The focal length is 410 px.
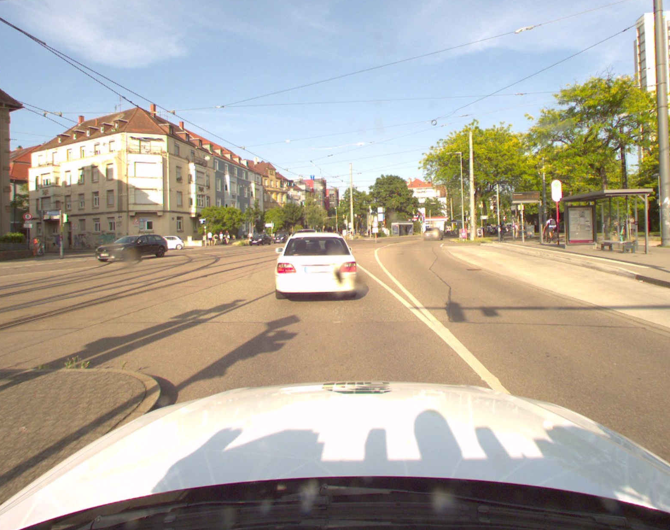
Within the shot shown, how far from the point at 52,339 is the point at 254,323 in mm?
2838

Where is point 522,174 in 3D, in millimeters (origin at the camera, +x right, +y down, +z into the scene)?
(21101, -10062, 45081)

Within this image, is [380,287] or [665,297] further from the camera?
[380,287]

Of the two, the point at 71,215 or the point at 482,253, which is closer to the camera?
the point at 482,253

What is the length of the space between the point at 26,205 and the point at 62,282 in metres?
63.0

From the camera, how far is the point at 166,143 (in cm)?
5305

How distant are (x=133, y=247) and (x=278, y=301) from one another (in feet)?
62.9

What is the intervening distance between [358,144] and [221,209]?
33.1 meters

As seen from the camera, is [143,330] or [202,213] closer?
[143,330]

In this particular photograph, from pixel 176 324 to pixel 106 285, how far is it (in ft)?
23.4

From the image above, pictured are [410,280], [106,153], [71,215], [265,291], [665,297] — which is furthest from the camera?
[71,215]

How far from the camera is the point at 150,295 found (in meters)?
10.3

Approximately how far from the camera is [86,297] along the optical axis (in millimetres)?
10366

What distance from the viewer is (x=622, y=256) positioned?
1450cm

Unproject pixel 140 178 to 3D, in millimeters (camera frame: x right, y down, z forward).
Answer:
(-23932, -10650, 51109)

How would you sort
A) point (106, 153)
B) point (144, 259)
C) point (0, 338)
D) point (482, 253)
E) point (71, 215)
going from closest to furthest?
point (0, 338) → point (482, 253) → point (144, 259) → point (106, 153) → point (71, 215)

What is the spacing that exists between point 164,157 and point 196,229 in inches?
479

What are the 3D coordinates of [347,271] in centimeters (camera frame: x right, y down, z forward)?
(26, 11, 817)

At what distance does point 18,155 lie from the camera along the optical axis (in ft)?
225

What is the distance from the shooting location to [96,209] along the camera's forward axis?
53912 mm

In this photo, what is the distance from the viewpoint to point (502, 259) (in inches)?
693

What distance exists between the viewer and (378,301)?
351 inches

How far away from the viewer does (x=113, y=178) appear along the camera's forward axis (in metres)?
51.7
